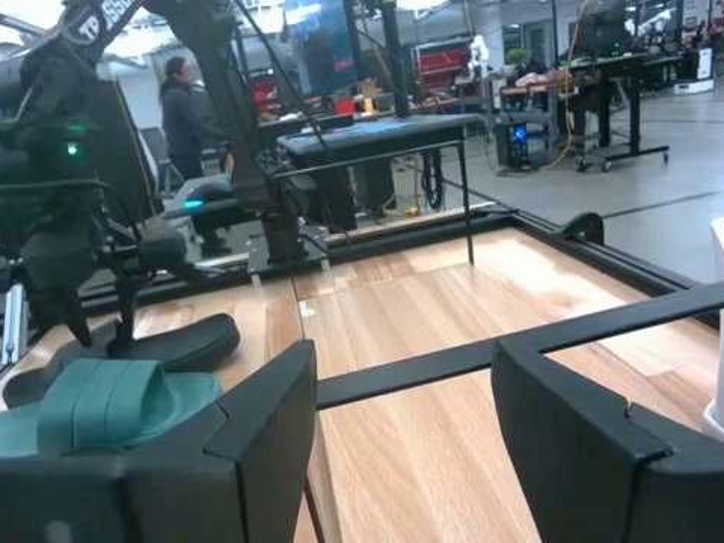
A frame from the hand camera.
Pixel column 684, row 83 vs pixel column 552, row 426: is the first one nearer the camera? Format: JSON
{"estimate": false}

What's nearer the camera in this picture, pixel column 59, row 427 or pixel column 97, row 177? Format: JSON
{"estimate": "pixel column 59, row 427"}

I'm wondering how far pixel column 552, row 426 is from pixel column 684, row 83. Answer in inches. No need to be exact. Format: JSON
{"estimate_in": 208}

